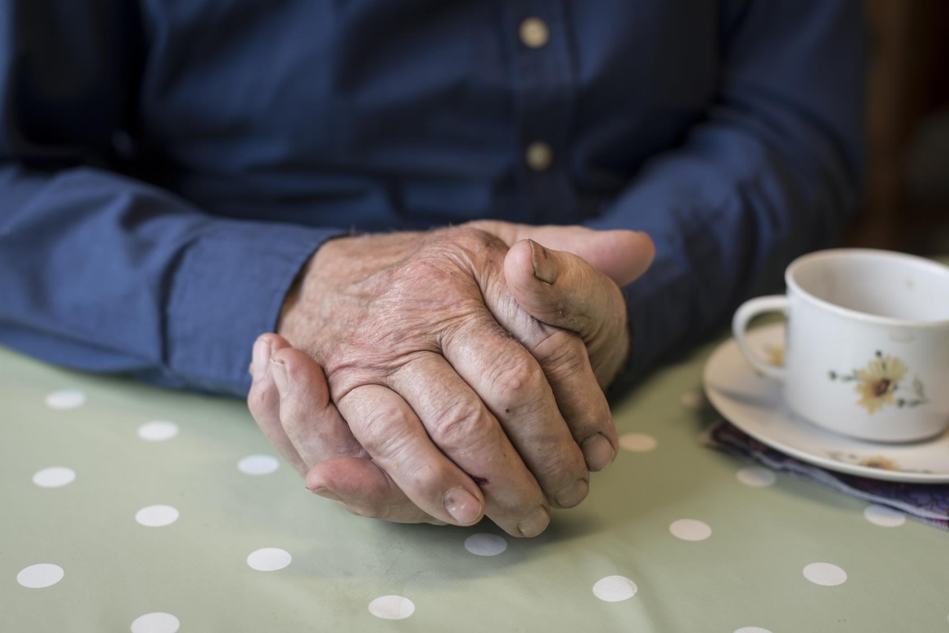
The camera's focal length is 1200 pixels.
* **the shirt cuff at pixel (x=231, y=297) camera range:** 45 cm
